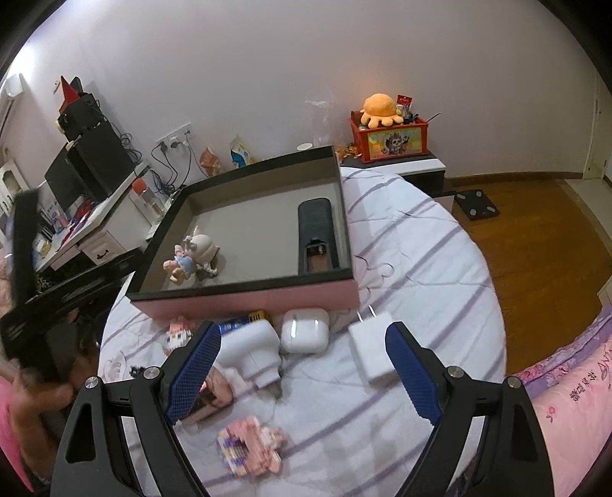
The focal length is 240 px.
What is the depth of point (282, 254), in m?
0.283
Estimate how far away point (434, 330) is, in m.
0.178
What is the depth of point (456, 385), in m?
0.061
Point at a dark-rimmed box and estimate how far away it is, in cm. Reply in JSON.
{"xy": [245, 285], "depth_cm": 20.0}
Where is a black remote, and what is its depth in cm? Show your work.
Location: (318, 237)
Opposite edges: (298, 238), (334, 233)
Apparent size = √((334 - 298)² + (238 - 233)²) = 36 px
Actual size ≈ 4.1 cm
Distance from the camera = focal length × actual size / apparent size = 240 × 4.1 / 36 = 27.3 cm
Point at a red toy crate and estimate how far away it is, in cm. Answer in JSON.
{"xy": [390, 140], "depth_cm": 86.6}
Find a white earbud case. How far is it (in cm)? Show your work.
Location: (305, 331)
Opposite edges: (281, 331), (329, 331)
Apparent size = 329 - 281 = 48 px
Actual size ≈ 4.3 cm
Distance from the camera = focal length × actual size / apparent size = 240 × 4.3 / 48 = 21.5 cm
